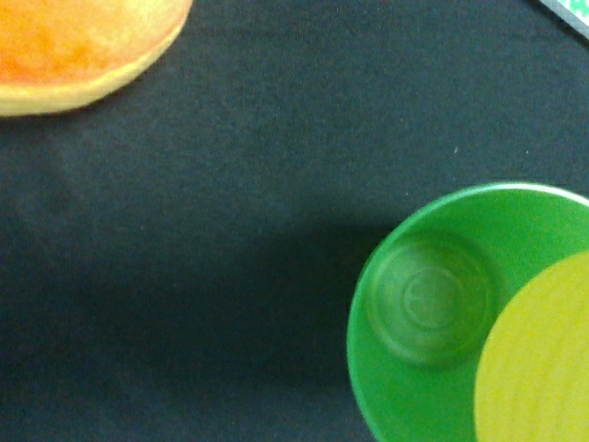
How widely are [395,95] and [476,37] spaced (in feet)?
0.123

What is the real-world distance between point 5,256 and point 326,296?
125mm

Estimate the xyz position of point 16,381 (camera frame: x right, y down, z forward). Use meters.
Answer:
(-0.108, 0.062, 0.218)

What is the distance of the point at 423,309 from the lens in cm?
21.4

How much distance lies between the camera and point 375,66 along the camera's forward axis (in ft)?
0.706

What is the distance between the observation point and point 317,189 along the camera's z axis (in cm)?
21.6

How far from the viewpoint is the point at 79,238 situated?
217 mm

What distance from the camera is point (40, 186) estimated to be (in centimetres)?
21.8

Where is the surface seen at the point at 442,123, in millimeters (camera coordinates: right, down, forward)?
(56, -38, 215)

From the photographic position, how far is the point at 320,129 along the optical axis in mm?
216

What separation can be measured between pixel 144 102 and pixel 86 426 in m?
0.127

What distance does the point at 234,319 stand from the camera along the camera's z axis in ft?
0.711

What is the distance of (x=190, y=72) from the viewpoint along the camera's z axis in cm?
21.6

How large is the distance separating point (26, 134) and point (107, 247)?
0.053m

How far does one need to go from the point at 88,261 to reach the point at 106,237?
12 mm

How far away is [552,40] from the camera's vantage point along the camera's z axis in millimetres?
214

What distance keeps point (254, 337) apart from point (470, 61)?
0.134 metres

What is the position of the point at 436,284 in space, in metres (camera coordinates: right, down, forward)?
(0.054, 0.024, 0.214)
